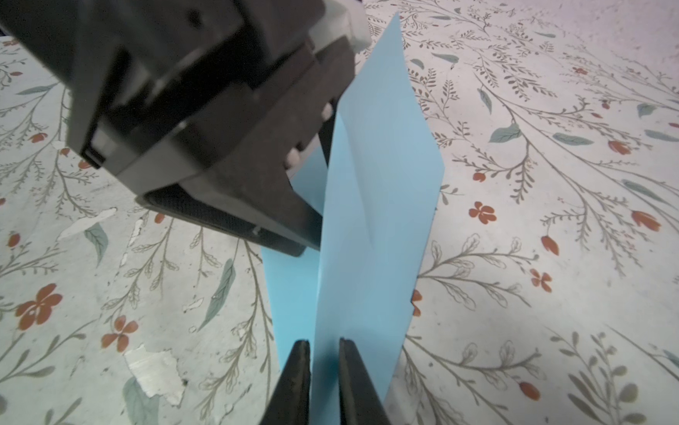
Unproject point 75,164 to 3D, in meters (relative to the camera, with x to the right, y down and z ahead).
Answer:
(-0.186, -0.032, 0.171)

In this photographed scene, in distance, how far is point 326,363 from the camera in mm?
92

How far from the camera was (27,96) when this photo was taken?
212 millimetres

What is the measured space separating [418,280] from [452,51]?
0.925 feet

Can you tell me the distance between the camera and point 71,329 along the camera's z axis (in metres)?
0.115

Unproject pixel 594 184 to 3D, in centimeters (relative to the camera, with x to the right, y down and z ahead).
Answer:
(18.2, -1.9, 19.5)

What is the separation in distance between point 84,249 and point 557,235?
0.278 meters

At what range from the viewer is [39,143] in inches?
7.12

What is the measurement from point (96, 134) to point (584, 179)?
0.905 ft

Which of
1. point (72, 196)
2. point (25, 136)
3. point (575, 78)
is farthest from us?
point (575, 78)

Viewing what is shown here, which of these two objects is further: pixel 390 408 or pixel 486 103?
pixel 486 103

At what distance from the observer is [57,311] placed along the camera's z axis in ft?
0.391

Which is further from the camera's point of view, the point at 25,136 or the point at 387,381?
the point at 25,136

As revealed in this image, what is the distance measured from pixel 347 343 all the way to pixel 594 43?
479mm

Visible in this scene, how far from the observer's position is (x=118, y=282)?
0.423 ft

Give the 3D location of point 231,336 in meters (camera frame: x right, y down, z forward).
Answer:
(-0.051, 0.054, 0.120)

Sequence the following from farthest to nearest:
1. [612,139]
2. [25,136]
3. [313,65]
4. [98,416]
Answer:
1. [612,139]
2. [25,136]
3. [98,416]
4. [313,65]

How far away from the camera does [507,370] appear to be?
122mm

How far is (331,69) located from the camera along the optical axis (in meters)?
0.080

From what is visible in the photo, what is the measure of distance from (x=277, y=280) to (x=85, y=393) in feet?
0.288

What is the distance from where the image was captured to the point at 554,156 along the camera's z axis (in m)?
0.209

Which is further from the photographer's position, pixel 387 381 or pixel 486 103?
pixel 486 103

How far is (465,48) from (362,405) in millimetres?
368
